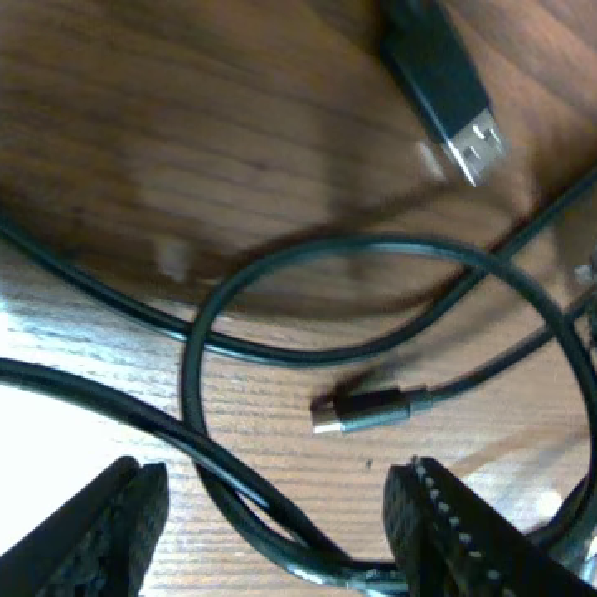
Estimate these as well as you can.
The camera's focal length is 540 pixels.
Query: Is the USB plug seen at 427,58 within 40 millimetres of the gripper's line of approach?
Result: No
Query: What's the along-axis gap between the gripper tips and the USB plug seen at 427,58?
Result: ~51 millimetres
